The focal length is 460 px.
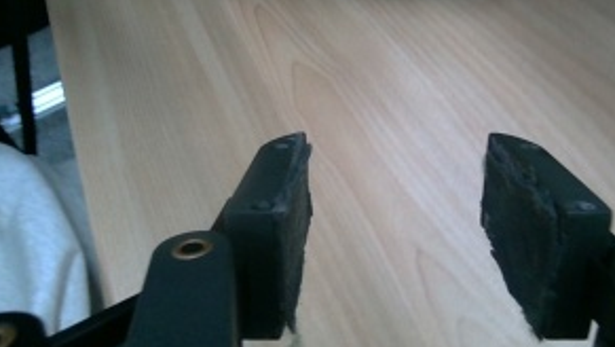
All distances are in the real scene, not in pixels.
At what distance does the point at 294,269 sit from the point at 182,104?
196mm

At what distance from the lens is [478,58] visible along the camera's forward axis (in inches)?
9.05

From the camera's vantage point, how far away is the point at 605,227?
0.066 meters

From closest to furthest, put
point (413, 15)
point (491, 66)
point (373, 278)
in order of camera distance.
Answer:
1. point (373, 278)
2. point (491, 66)
3. point (413, 15)

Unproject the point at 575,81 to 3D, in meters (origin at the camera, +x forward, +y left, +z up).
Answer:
(0.209, -0.131, 0.045)

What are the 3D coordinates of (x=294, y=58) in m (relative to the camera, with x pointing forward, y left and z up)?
(0.260, 0.007, 0.065)

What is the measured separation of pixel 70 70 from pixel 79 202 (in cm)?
9.1

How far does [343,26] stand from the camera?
0.263 m

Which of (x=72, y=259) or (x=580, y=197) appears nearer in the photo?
(x=580, y=197)

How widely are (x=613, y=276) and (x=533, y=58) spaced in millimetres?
188

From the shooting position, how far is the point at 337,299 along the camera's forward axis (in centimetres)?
18.9

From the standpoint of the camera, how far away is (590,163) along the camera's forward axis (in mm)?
188

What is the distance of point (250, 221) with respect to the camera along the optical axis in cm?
7.4

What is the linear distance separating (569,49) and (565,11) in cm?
2.8

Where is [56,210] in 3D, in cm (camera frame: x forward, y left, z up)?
(24.6, 12.4, -1.8)

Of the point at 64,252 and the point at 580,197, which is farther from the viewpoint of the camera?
the point at 64,252

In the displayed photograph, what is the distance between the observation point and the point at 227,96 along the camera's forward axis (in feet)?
0.844

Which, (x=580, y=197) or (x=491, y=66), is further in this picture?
(x=491, y=66)

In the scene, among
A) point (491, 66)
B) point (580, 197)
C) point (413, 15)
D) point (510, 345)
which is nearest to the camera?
point (580, 197)

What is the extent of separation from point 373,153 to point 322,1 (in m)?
0.116

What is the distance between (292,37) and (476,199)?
0.144 meters

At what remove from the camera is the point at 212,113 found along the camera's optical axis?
0.254 m

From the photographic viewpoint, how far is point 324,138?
22.8 cm
